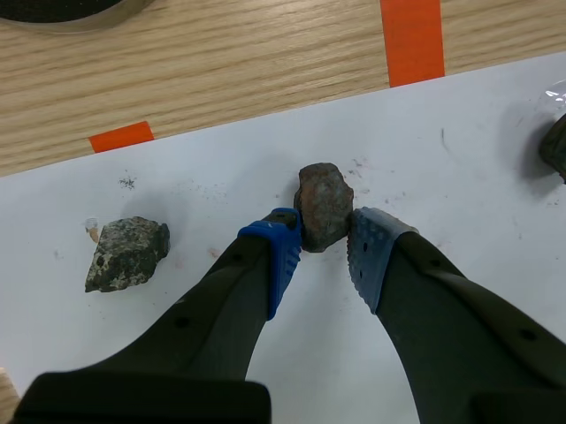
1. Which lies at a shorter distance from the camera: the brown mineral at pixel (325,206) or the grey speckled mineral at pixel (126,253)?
grey speckled mineral
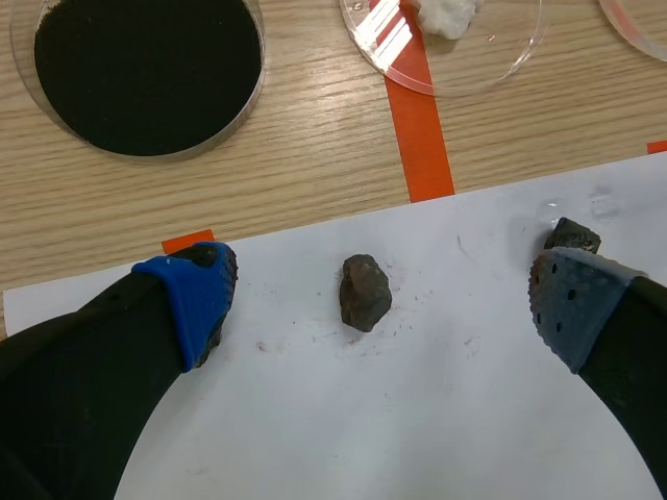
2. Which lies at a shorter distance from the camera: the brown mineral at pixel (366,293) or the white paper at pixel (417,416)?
brown mineral
